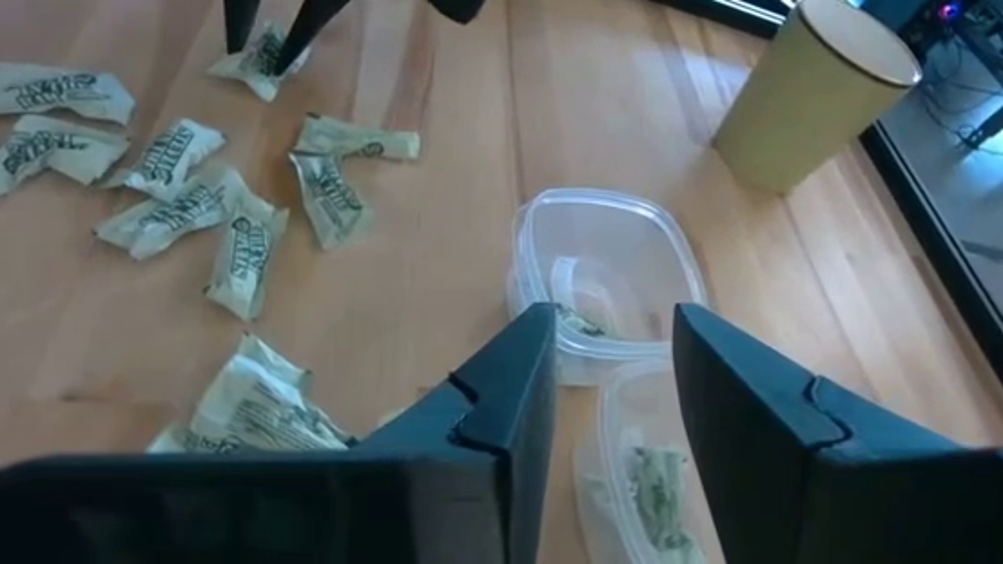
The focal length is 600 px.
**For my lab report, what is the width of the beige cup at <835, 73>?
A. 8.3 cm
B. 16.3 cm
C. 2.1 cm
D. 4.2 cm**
A.

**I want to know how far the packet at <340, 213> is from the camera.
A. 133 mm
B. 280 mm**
B.

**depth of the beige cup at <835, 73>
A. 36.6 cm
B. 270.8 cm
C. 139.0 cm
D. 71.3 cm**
A.

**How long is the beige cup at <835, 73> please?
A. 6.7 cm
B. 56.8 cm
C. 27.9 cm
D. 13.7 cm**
D.

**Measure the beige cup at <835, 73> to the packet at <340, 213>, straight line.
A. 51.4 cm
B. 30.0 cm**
B.

